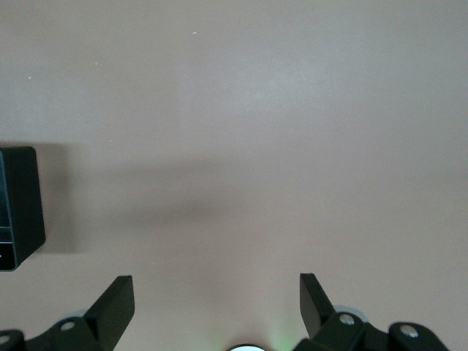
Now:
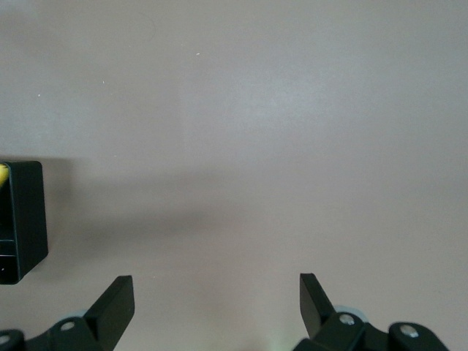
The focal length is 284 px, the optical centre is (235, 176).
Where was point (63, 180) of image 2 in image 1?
[58, 166]
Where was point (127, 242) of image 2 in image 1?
[125, 228]
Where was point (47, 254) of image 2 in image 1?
[44, 241]
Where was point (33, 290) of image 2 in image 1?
[31, 277]
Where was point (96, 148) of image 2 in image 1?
[91, 133]
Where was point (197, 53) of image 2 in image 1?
[194, 32]
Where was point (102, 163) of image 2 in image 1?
[97, 148]
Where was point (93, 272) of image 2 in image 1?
[91, 259]
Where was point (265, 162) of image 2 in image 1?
[264, 146]
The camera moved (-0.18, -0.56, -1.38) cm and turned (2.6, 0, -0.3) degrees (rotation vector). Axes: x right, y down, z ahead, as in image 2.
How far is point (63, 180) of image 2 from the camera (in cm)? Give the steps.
Match in image 1: (58, 166)
Lens distortion: small
With the camera's turn undone = (58, 166) rotated by (-2.6, 0, 0.3) degrees = (58, 178)
Shift in x = 58 - 63 = -5 px, too small to triangulate
Depth ≈ 61.6 cm
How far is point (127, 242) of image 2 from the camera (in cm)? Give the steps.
Match in image 1: (125, 228)
Lens distortion: small
With the camera's turn undone = (125, 228) rotated by (-2.6, 0, 0.3) degrees = (124, 241)
Shift in x = 124 - 127 = -3 px, too small to triangulate
Depth ≈ 64.0 cm
